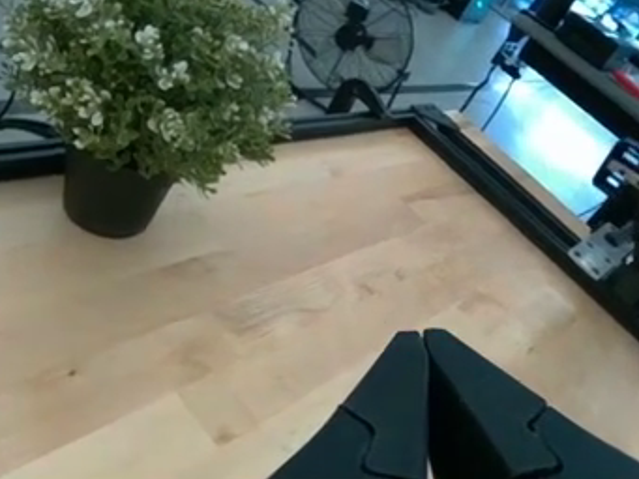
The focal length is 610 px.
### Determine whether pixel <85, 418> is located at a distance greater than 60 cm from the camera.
no

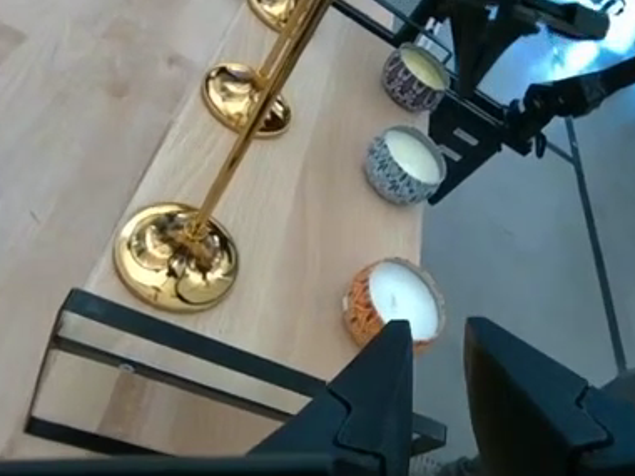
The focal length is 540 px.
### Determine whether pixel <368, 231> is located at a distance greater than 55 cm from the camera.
no

